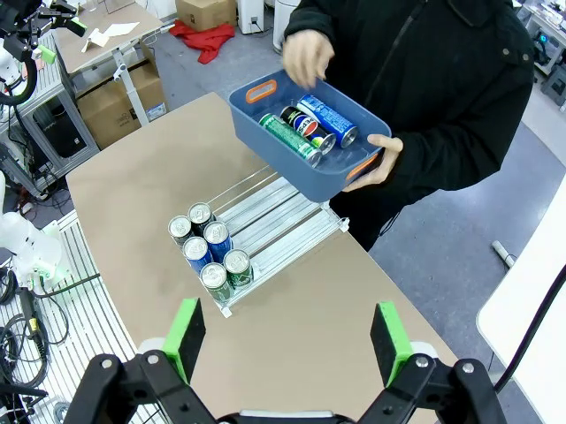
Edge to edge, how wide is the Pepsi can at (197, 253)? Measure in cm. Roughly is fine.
Approx. 6 centimeters.
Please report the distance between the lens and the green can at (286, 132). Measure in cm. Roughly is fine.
Approx. 59 centimeters.
